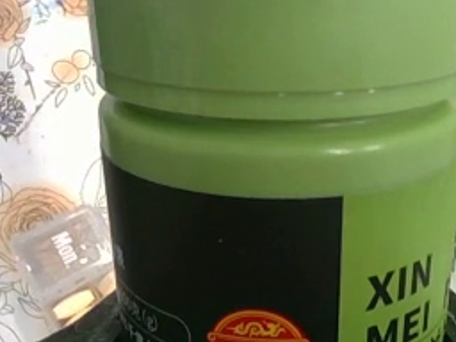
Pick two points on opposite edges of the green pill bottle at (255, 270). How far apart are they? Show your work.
Real size ≈ 4.4 cm
Opposite edges: (116, 270), (449, 270)
Size in pixels = 449 − 116 = 333 px
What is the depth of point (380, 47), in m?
0.073
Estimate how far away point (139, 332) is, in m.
0.093
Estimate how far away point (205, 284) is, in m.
0.082
